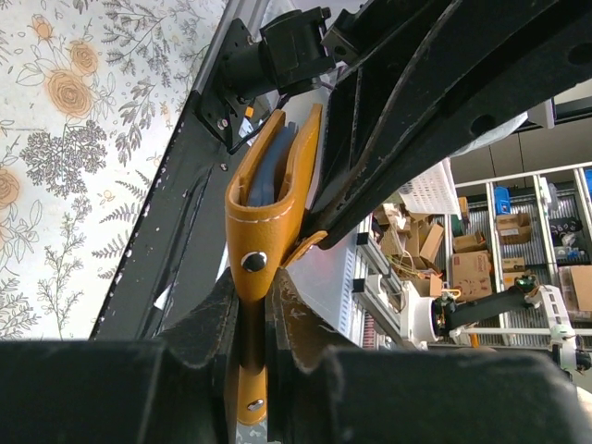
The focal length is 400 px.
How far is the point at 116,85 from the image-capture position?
37.1 cm

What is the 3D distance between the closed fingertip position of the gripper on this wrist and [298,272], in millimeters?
484

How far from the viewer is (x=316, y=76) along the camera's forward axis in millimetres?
460

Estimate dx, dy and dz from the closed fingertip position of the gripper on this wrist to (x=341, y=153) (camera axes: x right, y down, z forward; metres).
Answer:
(0.036, -0.052, 0.039)

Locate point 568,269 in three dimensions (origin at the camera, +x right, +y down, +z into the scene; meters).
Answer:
(2.322, 0.409, 3.586)

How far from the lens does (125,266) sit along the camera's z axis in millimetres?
351

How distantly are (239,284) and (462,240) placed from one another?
170.92 inches

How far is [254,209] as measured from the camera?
0.094m

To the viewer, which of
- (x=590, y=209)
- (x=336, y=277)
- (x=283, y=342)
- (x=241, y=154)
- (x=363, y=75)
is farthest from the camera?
(x=590, y=209)

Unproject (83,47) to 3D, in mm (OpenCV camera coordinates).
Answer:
(-193, -159, 345)

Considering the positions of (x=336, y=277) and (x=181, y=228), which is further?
(x=336, y=277)

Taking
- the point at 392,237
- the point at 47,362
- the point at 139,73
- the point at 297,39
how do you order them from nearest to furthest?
the point at 47,362 → the point at 139,73 → the point at 297,39 → the point at 392,237

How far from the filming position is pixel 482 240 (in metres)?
4.028

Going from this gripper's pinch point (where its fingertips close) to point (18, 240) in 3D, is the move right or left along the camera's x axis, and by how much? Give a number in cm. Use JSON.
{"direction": "left", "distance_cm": 18.8}

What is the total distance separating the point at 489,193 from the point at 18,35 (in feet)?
14.403

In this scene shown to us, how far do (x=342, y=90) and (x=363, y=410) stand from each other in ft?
0.591

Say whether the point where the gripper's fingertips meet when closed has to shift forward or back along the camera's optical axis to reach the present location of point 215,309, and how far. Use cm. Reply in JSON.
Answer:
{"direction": "back", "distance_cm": 5.3}

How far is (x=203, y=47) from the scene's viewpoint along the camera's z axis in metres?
0.501

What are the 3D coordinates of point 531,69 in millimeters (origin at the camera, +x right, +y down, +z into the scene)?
(74, -48, 133)

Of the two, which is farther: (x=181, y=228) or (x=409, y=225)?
(x=409, y=225)

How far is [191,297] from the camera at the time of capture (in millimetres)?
416

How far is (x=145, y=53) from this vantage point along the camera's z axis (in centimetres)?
41.1

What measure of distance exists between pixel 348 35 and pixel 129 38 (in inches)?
11.94

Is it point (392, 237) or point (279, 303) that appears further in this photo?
point (392, 237)

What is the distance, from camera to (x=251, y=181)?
4.32 inches

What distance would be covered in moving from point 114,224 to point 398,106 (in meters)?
0.288

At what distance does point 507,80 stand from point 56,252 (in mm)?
312
